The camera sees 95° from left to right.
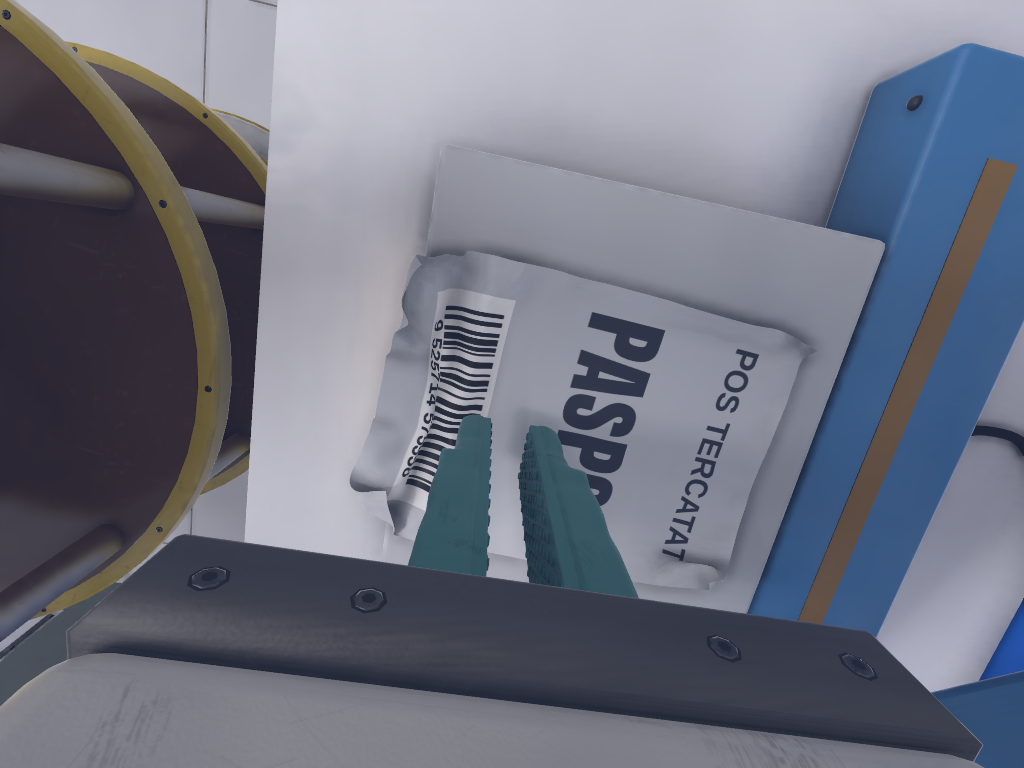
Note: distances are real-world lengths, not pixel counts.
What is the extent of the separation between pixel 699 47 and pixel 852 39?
0.076m

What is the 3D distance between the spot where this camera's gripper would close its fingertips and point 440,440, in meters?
0.048

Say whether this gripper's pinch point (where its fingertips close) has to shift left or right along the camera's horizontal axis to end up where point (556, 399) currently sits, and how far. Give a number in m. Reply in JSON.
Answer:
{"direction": "right", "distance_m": 0.023}

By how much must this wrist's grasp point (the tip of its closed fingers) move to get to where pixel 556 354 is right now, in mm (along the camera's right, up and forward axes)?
(23, 39, 29)

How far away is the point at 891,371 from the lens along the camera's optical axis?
0.727ft

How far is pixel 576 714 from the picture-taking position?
5.2 cm

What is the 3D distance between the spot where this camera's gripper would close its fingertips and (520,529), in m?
0.067

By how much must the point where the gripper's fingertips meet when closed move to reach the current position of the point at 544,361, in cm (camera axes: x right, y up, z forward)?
(1.8, 3.6, 2.9)

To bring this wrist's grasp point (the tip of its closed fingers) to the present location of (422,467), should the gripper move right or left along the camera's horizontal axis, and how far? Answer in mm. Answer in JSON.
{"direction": "left", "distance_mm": 40}

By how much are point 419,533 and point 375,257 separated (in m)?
0.186

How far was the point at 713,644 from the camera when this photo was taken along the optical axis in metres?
0.067

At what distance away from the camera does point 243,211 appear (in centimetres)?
50.5

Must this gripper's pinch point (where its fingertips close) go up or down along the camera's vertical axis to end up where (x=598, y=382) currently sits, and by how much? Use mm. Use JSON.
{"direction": "up", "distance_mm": 26}

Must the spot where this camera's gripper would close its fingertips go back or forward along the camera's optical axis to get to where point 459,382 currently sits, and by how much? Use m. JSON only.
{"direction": "forward", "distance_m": 0.025}

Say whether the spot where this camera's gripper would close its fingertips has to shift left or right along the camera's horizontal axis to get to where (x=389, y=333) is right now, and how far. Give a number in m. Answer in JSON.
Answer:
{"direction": "left", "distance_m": 0.065}

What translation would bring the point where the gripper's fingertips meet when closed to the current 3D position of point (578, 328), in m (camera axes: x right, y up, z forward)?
(0.033, 0.051, 0.026)

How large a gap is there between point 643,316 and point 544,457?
0.304 feet

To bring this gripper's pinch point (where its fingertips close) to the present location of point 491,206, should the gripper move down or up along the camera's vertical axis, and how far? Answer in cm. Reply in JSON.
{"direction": "up", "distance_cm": 10.0}

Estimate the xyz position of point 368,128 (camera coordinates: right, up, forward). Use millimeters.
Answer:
(-71, 127, 231)

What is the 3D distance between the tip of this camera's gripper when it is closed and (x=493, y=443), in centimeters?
3.6
